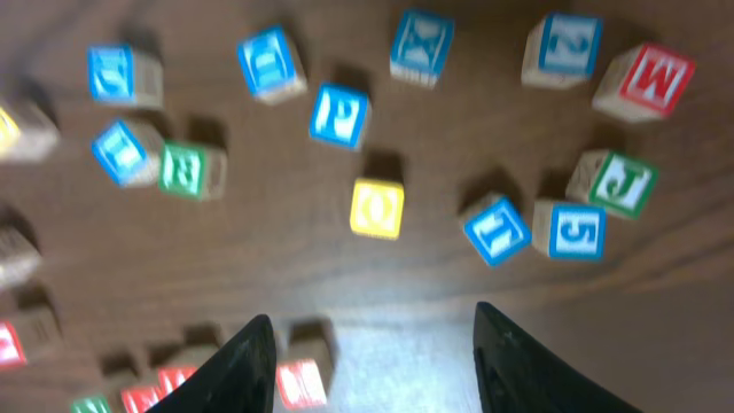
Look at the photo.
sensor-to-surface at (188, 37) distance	10.1 in
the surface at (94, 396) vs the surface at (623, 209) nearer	The surface at (623, 209)
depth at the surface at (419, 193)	9.9 in
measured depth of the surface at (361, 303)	10.4 in
